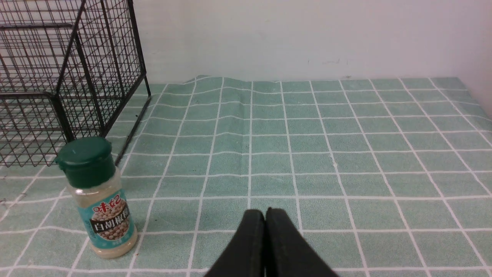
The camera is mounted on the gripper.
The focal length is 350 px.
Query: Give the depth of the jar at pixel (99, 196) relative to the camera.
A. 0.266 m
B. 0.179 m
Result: A
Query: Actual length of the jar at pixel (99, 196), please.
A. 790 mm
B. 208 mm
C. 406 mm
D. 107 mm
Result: D
